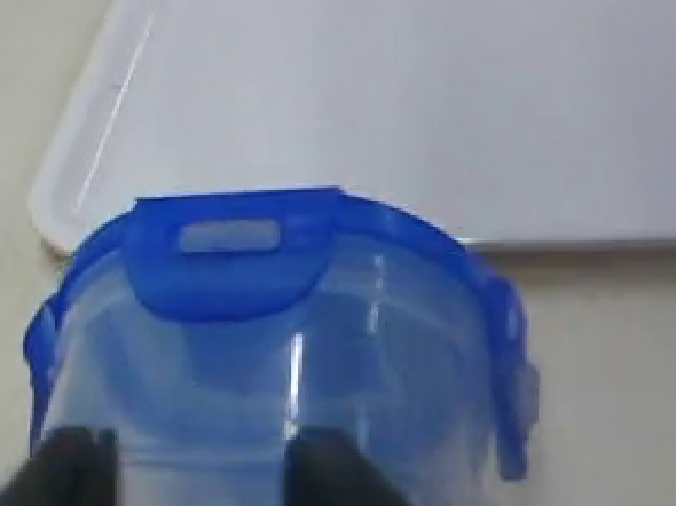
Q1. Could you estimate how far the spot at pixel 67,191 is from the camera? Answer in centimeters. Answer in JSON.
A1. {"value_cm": 32.6}

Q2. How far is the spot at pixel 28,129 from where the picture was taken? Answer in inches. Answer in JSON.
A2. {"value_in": 14.3}

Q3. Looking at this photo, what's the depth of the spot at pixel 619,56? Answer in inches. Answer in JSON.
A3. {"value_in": 13.5}

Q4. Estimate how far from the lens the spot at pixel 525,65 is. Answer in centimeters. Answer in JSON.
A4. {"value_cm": 34.7}

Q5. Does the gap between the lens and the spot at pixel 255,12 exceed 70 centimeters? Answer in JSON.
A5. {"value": false}

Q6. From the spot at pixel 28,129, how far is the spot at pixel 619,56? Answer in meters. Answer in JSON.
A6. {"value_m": 0.185}

